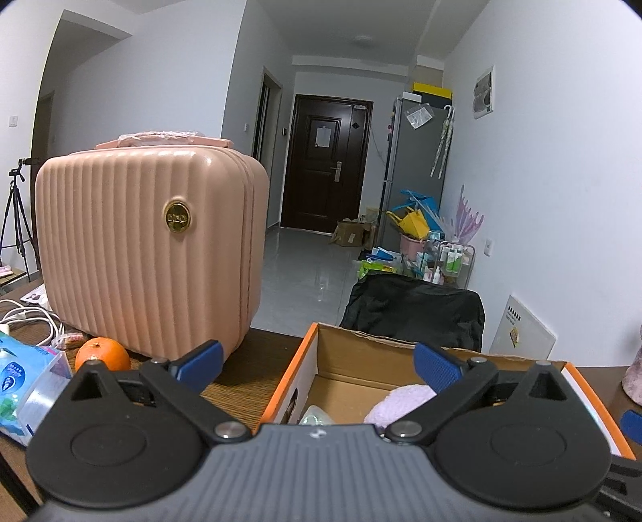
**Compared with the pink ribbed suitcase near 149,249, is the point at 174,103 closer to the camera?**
No.

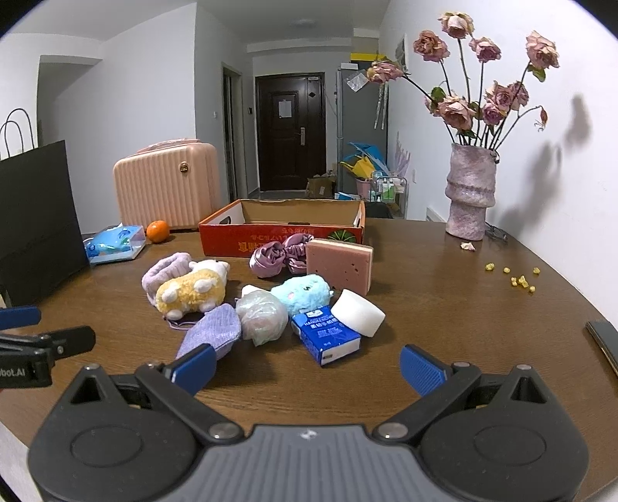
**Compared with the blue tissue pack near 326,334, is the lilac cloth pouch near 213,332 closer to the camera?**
Yes.

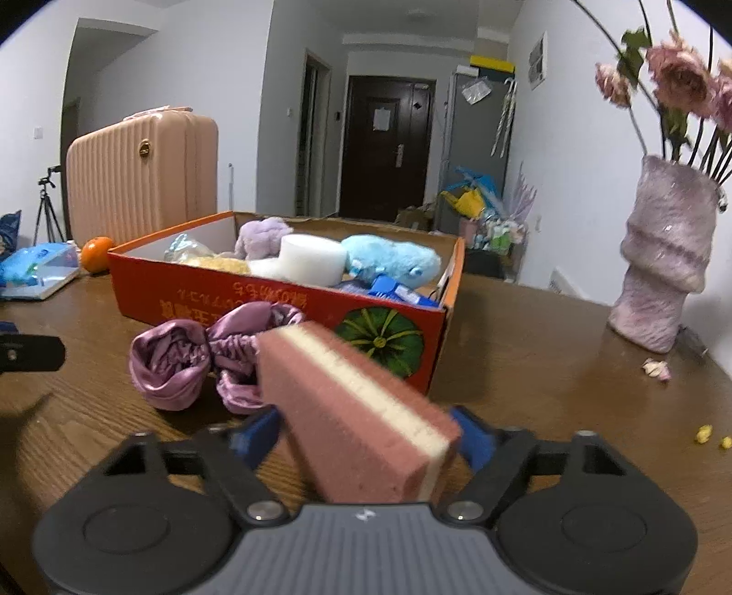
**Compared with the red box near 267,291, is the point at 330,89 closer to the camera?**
No.

